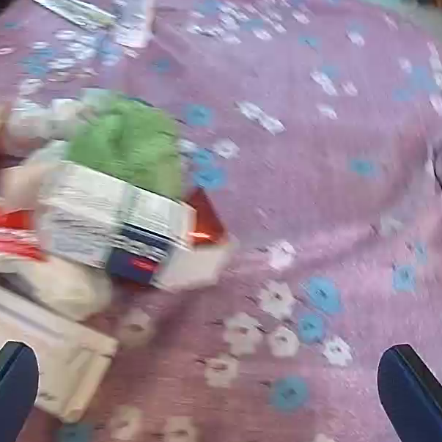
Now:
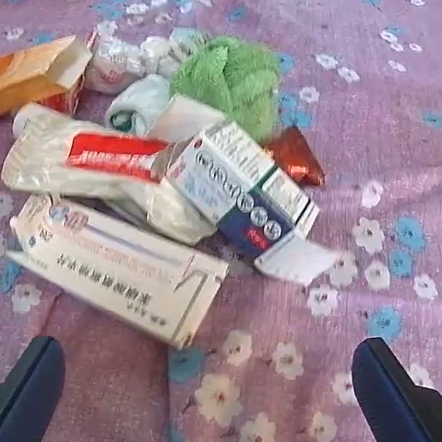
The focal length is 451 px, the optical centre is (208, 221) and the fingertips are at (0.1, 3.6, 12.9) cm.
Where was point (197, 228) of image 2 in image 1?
[88, 302]
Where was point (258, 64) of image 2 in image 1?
[153, 129]
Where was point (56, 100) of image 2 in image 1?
out of view
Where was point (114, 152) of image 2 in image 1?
[10, 227]
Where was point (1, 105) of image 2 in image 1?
out of view
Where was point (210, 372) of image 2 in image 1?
out of view
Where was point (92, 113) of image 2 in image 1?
[4, 178]
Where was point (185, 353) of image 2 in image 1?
[74, 427]
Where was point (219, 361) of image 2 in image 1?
[106, 436]
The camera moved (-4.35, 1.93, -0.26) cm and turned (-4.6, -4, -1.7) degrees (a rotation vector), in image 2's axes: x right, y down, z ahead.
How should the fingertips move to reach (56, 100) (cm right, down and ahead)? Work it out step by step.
Same point in image 1: out of view, so can't triangulate
Depth ~ 29.7 cm
Right of the camera ~ -10.7 cm
Down from the camera ~ -8.5 cm
Offset = (right, down, depth) - fingertips = (-10.7, -8.5, 29.7) - (0.1, 3.6, 12.9) = (-10.8, -12.1, 16.8) cm
Would the fingertips close on that exact spot? no
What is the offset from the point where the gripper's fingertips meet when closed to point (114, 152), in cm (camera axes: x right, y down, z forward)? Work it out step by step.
Same point in image 1: (10, 227)
Lens distortion: too large to triangulate
Depth ~ 25.2 cm
Right of the camera ~ -5.4 cm
Down from the camera ~ -3.9 cm
Offset = (right, down, depth) - fingertips = (-5.4, -3.9, 25.2) - (0.1, 3.6, 12.9) = (-5.5, -7.5, 12.3) cm
Would the fingertips close on that exact spot? no
